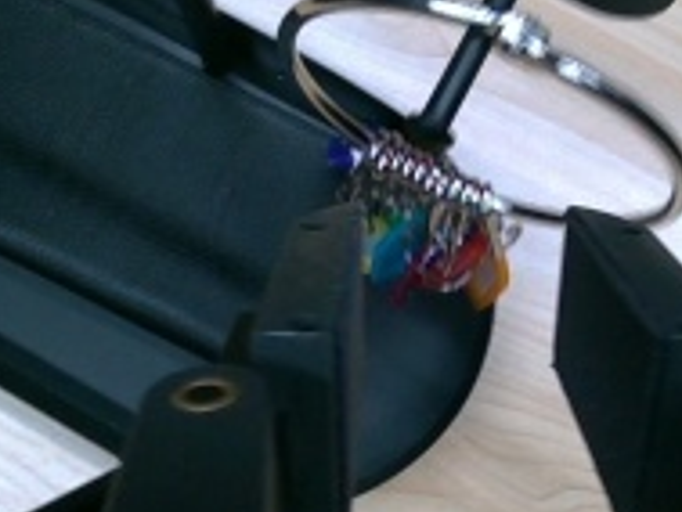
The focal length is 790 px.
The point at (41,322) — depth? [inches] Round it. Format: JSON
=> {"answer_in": 12}
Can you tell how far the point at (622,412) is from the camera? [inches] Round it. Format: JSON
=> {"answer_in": 3}
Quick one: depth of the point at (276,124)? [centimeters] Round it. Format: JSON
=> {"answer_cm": 32}
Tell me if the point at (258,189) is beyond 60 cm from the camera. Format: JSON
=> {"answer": false}
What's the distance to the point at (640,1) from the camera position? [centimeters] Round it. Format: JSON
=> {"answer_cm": 13}
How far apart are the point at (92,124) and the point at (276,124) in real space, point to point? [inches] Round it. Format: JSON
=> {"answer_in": 3}
